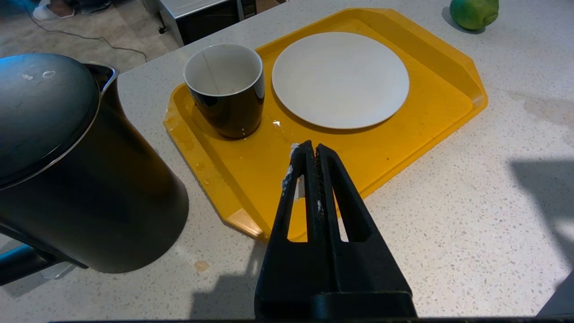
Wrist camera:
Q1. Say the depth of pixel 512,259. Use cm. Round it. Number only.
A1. 32

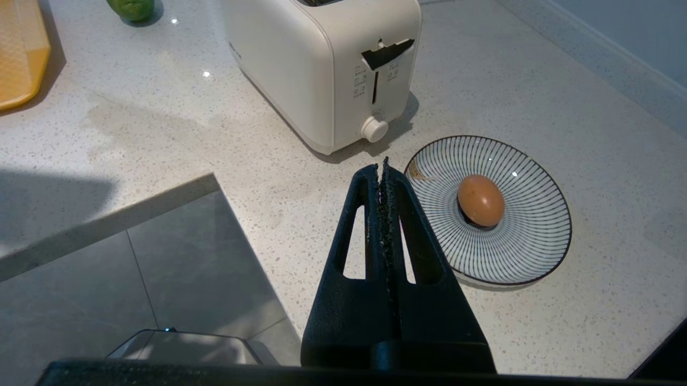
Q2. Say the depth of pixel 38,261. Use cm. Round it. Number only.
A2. 35

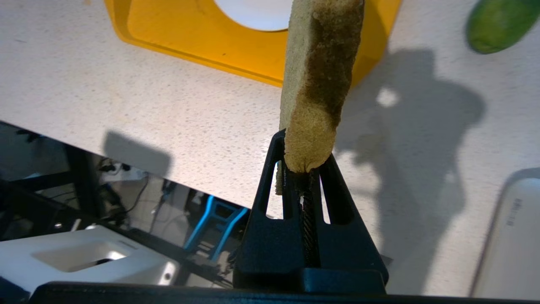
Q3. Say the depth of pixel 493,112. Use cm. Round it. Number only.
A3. 36

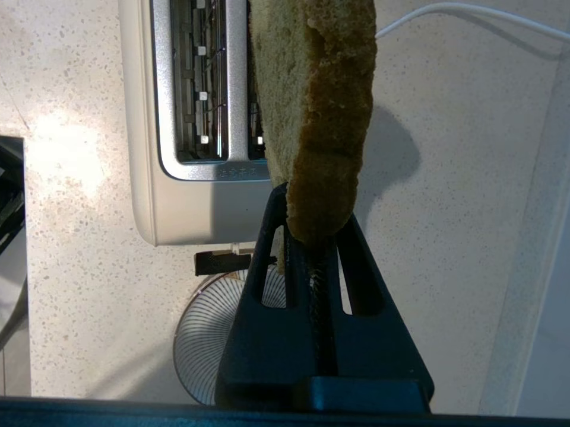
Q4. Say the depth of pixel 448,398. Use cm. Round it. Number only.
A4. 56

